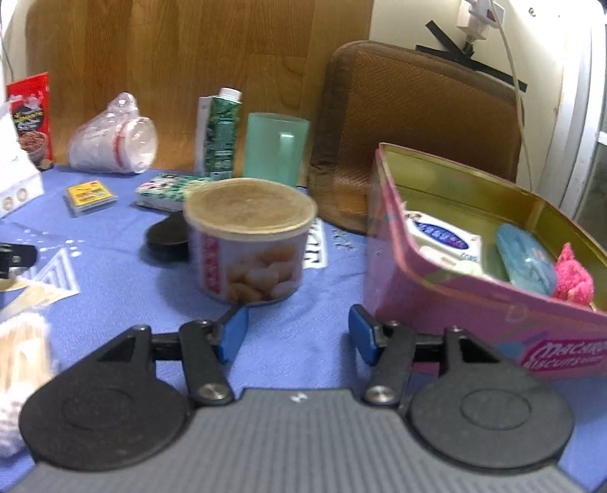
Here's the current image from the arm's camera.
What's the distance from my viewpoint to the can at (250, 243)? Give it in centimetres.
14.6 centimeters
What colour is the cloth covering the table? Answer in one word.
Blue
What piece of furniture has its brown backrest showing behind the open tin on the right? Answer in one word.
Chair
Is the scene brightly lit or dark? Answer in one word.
Bright
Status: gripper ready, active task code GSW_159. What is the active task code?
The active task code is GSW_159.
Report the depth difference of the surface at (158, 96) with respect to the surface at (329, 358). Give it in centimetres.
25.3 centimeters
